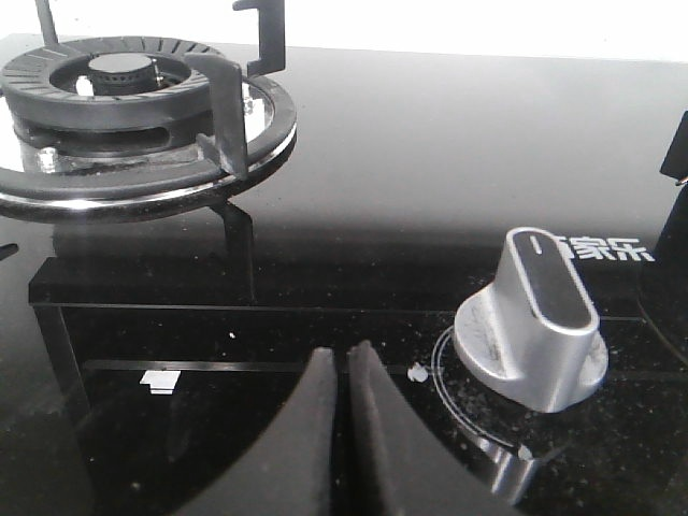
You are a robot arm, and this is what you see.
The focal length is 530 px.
**Question:** what is distance of the surface at (58, 117) to the camera
I need it in cm. Answer in a sentence.
**Answer:** I'd estimate 26.7 cm.

**Question:** Report the depth value at the surface at (660, 344). I need it in cm. Answer in a sentence.
**Answer:** The camera is 18.6 cm from the surface at (660, 344).

**Question:** What's the depth of the surface at (134, 461) in this frame in cm? Answer in a sentence.
**Answer:** That's 14.3 cm.

**Question:** what depth is the surface at (401, 385) at
I need it in cm. Answer in a sentence.
**Answer:** It's 16.7 cm away.

